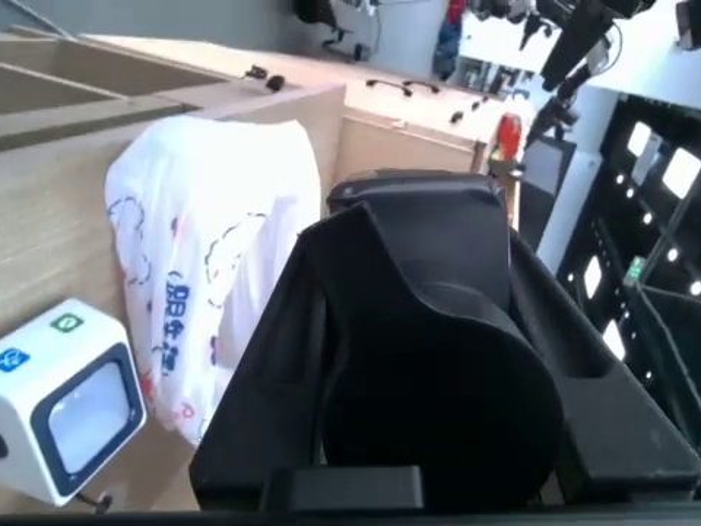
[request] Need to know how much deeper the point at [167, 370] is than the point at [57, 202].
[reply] About 96 mm
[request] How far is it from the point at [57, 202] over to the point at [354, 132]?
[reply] About 629 mm
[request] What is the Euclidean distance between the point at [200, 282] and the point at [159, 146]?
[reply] About 113 mm
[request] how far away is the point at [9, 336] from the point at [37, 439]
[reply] About 72 mm
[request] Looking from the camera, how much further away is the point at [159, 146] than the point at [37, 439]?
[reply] About 67 mm
